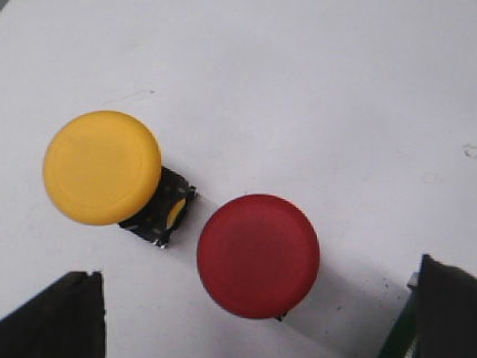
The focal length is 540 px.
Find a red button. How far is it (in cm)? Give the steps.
Position in the image: (258, 244)
Edge pixels: (258, 195), (258, 317)
Size in the image = 317 - 195 = 122 px
True size ≈ 3.8 cm
Depth = focal length × true size / size in the image = 540 × 3.8 / 122 = 16.8 cm
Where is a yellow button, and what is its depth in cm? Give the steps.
Position in the image: (104, 158)
Edge pixels: (43, 167), (160, 167)
Size in the image = 160 - 43 = 117 px
True size ≈ 3.8 cm
Depth = focal length × true size / size in the image = 540 × 3.8 / 117 = 17.5 cm
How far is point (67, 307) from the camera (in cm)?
9.6
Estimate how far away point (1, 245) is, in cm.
24.8
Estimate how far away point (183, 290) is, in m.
0.241
